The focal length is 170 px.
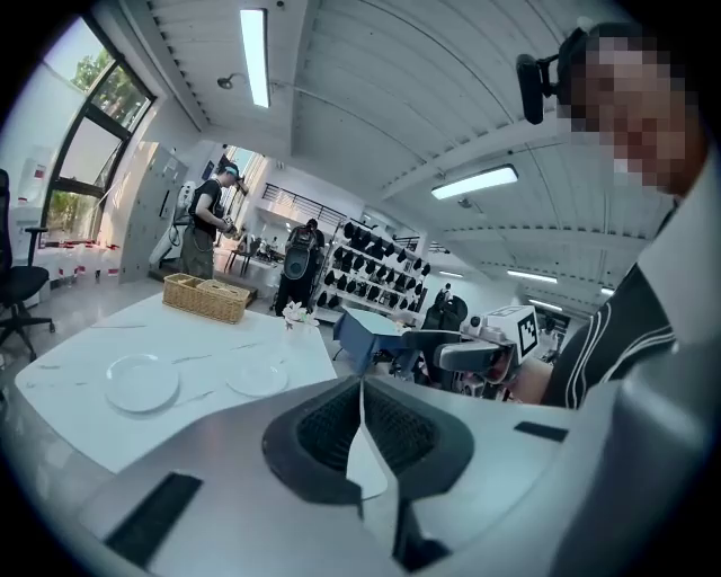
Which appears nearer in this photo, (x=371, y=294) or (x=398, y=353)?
(x=398, y=353)

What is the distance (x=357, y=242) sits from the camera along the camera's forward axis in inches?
112.16

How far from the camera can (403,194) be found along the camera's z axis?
2.99m

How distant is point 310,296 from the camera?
8.981ft

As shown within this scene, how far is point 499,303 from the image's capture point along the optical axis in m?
3.99

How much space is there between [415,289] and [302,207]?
4314mm

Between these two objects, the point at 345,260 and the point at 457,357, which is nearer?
the point at 457,357

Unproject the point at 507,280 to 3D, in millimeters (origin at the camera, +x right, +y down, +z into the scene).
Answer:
(4241, -299, 3928)

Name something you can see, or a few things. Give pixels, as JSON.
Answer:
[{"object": "table", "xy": [192, 372]}]

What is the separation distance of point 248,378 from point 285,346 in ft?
0.69

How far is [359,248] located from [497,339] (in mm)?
2837

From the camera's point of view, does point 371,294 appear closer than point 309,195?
Yes

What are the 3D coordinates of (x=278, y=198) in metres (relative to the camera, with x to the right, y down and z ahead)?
(-2.645, -3.048, 4.942)

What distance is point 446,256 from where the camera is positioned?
4.76 metres

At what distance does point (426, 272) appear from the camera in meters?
3.32

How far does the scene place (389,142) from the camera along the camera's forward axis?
187.3 centimetres

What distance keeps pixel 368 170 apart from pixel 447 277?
160.94 inches

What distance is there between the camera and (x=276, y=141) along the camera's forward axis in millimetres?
2297
